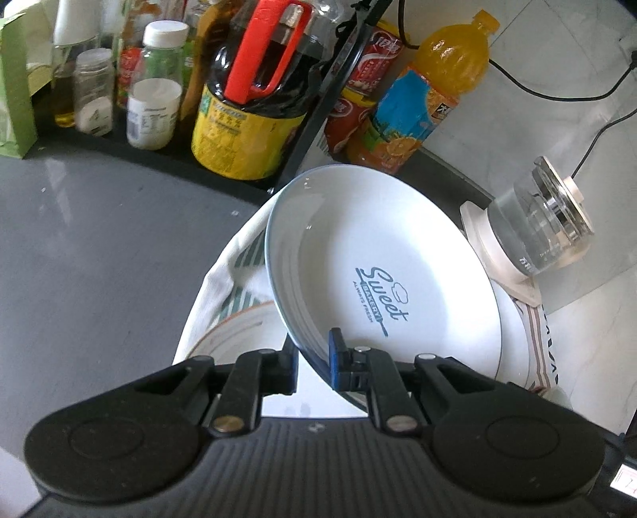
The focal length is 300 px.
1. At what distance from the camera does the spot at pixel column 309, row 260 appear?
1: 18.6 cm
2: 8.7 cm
1
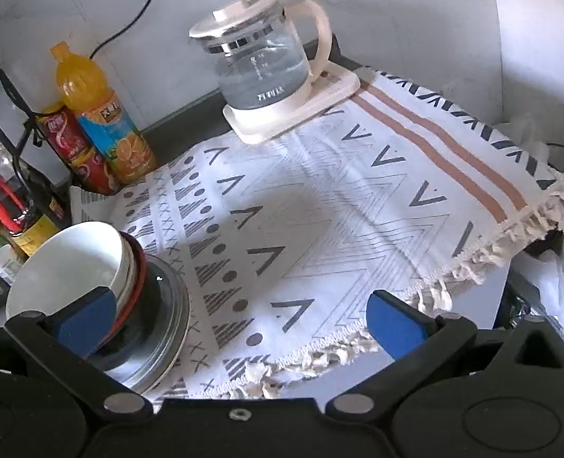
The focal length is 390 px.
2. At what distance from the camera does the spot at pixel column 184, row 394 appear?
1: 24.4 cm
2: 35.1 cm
2
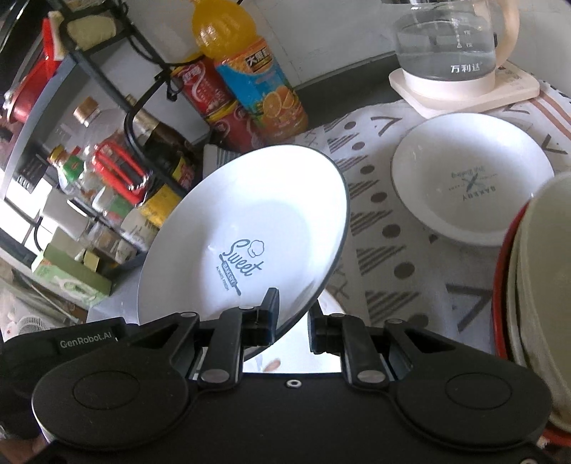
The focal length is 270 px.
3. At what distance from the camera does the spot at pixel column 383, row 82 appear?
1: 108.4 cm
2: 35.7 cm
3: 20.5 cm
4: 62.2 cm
2
